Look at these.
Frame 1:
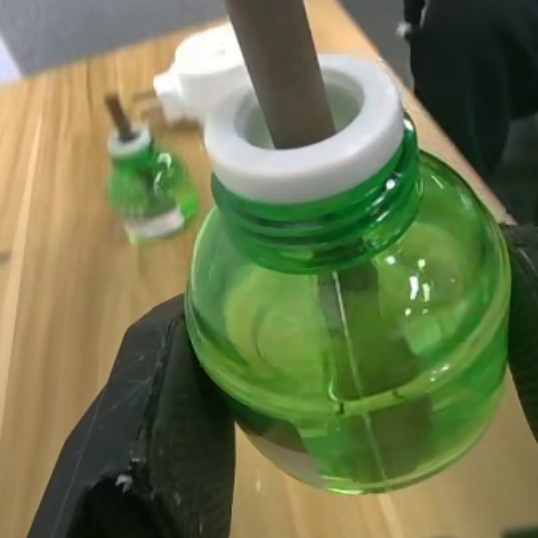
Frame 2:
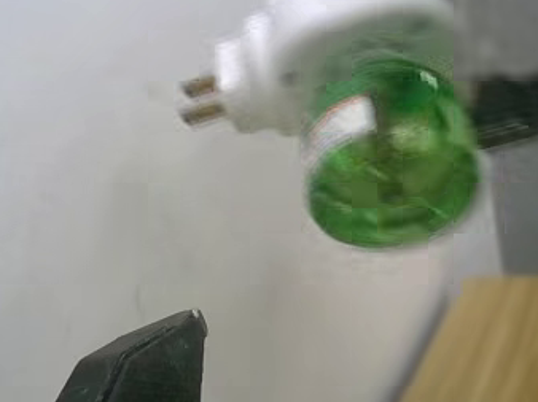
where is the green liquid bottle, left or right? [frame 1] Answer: Left
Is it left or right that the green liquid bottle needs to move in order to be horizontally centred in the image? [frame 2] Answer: Left
